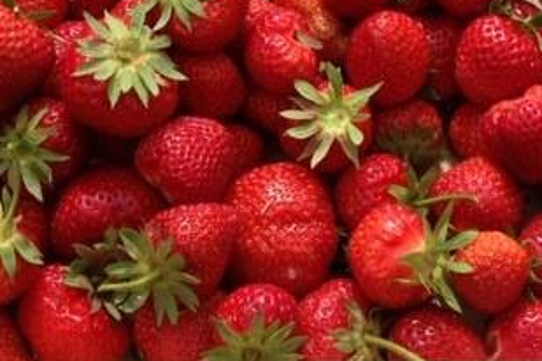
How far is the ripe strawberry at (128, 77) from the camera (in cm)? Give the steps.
Opposite edges: (55, 78), (184, 78)
Real span ~ 4.0 cm
Apparent span = 184 - 55 = 129 px
Focal length ~ 1350 px
Depth = focal length * real span / apparent span = 1350 * 4.0 / 129 = 41.9 cm
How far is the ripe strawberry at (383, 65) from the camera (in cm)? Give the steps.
Opposite edges: (387, 9), (386, 109)
Real span ~ 3.3 cm
Apparent span = sqrt((387 - 386)**2 + (109 - 9)**2) = 100 px
Depth = focal length * real span / apparent span = 1350 * 3.3 / 100 = 44.5 cm
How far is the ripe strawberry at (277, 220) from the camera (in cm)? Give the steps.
Opposite edges: (292, 162), (292, 295)
Real span ~ 4.1 cm
Apparent span = 295 - 162 = 133 px
Depth = focal length * real span / apparent span = 1350 * 4.1 / 133 = 41.6 cm
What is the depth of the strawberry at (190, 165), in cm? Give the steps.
Opposite edges: (134, 160), (235, 160)
Real span ~ 3.2 cm
Apparent span = 235 - 134 = 101 px
Depth = focal length * real span / apparent span = 1350 * 3.2 / 101 = 42.8 cm
